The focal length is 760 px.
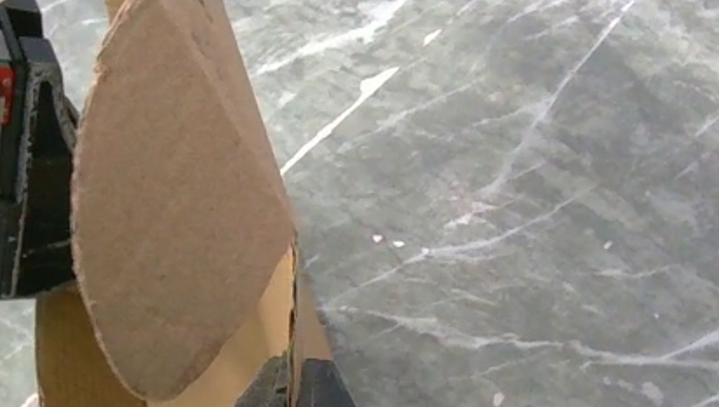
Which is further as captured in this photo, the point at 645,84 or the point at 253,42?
the point at 253,42

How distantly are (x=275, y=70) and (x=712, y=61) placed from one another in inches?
8.51

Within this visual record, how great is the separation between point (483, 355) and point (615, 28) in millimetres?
168

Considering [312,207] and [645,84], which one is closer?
[645,84]

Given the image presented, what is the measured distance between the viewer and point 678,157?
12.29 inches

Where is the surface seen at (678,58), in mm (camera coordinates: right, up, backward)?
(137, 62, -338)

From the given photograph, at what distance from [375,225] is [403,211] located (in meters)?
0.014

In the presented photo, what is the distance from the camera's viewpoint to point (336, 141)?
38.0 centimetres

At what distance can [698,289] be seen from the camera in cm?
28.0

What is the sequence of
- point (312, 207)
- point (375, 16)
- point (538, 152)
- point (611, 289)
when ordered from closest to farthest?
point (611, 289) → point (538, 152) → point (312, 207) → point (375, 16)

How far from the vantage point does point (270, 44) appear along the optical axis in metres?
0.436

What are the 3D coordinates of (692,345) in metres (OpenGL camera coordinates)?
(0.119, -0.051, -0.269)

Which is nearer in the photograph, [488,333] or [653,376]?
[653,376]

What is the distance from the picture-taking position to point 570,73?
0.354 metres

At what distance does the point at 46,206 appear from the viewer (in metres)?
0.272

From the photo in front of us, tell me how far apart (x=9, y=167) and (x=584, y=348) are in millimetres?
213

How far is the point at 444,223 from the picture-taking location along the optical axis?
1.090ft

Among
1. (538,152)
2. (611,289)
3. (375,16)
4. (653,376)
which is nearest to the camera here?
(653,376)

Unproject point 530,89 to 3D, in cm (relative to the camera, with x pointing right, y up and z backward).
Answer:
(7.8, 5.1, -35.6)

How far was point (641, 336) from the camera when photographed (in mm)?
277

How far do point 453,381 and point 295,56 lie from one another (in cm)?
21.2

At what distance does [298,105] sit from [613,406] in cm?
22.1

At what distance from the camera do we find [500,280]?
30.9 cm
